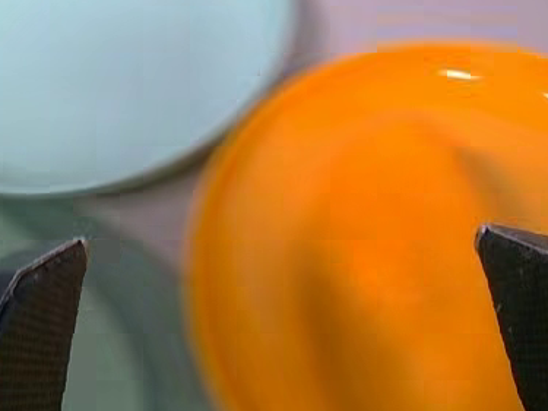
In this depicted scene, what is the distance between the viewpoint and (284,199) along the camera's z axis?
8.81 inches

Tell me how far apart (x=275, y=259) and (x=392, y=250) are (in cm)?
4.3

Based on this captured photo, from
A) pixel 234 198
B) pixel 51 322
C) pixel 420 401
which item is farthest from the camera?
pixel 234 198

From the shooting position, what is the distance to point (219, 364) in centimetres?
18.2

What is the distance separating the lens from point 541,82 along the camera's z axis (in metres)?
0.246

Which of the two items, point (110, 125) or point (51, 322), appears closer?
point (51, 322)

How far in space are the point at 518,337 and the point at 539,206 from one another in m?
0.147

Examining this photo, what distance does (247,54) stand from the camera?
261 millimetres

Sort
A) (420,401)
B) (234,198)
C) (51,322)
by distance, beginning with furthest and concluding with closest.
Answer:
1. (234,198)
2. (420,401)
3. (51,322)

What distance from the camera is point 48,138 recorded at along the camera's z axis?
0.243 metres

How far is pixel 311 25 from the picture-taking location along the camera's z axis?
282 mm

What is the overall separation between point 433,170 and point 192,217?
96mm

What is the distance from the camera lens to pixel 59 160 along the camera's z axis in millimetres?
235

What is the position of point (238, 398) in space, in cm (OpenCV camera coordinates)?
(-1.1, 6.0, 17.7)

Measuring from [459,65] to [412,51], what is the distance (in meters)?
0.020

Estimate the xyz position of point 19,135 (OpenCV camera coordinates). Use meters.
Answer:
(-0.111, -0.031, 0.243)

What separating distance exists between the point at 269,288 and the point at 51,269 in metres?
0.130

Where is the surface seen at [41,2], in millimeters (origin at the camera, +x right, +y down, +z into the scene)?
(-120, -105, 290)

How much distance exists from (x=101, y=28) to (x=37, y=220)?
0.366 ft

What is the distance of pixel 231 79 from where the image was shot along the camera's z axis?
25.5cm

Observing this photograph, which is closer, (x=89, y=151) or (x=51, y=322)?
(x=51, y=322)

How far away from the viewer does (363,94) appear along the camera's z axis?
0.246m

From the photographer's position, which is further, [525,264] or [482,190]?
[482,190]
